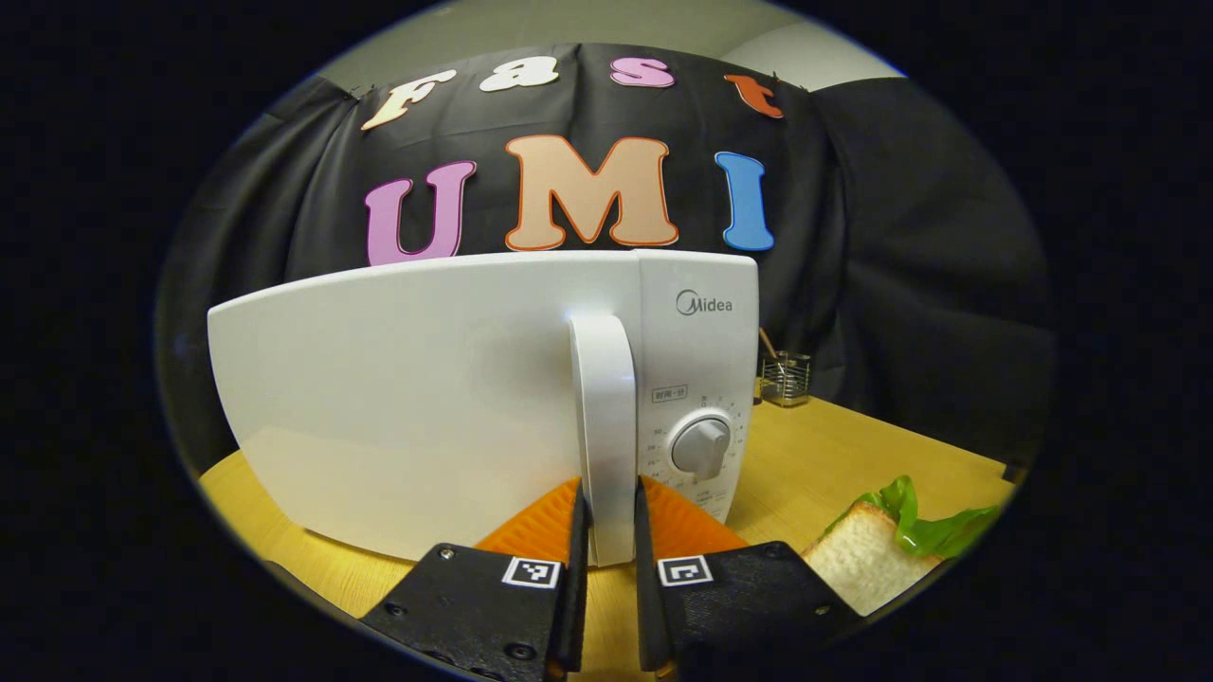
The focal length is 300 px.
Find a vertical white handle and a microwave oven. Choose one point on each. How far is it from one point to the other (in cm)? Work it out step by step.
Vertical white handle: pixel (605, 416), depth ≈ 10.2 cm
Microwave oven: pixel (419, 398), depth ≈ 11.4 cm
Offset across the image ≈ 8.2 cm
Depth offset = 11.4 - 10.2 = 1.2 cm
Total distance = √(offset across the image² + depth offset²) = √(8.2² + 1.2²) = 8.3 cm
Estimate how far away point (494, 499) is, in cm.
12.9
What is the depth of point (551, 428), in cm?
12.9
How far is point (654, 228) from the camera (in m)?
0.55
